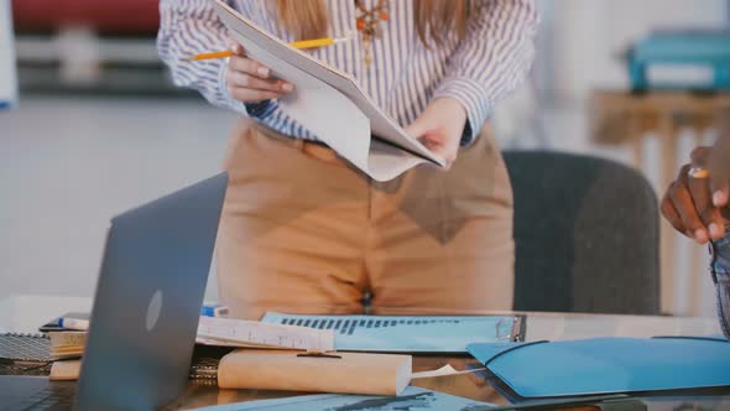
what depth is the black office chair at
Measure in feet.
8.2 feet.
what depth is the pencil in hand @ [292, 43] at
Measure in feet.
6.3 feet.
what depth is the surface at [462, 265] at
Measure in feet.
7.2 feet.
